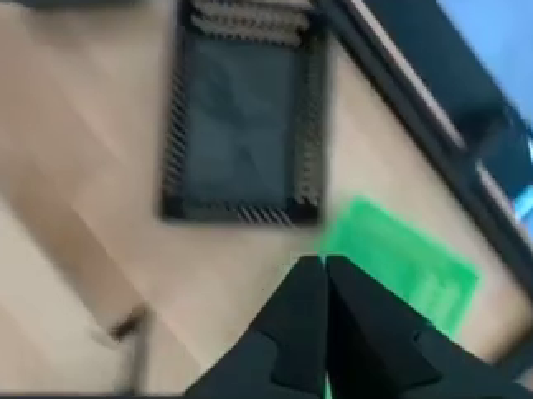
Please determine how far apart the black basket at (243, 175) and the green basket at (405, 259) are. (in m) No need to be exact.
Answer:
0.14 m
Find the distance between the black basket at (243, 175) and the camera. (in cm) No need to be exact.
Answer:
41 cm
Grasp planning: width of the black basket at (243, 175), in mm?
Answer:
115 mm
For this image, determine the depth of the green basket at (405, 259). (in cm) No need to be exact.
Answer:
40 cm
